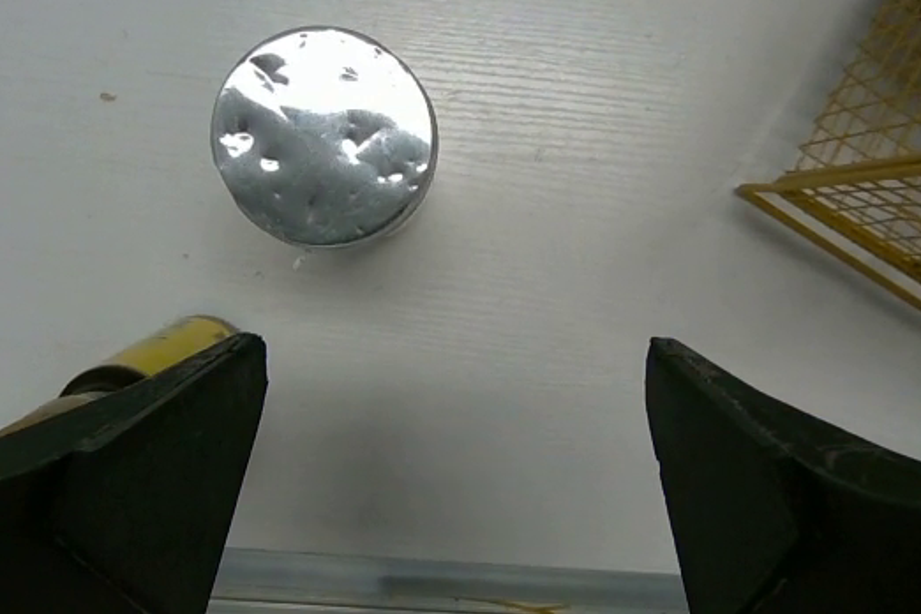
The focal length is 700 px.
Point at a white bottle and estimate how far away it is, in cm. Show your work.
Pixel: (327, 134)
Endpoints: (210, 138), (438, 138)
Size in pixels = 438 - 210 = 228 px
Real size ≈ 5.8 cm
Depth = focal length · real size / size in pixels = 700 · 5.8 / 228 = 17.8 cm
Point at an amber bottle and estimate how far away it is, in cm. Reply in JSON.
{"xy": [157, 350], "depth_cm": 24.5}
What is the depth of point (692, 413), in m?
0.12
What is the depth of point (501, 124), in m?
0.33
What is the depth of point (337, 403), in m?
0.33
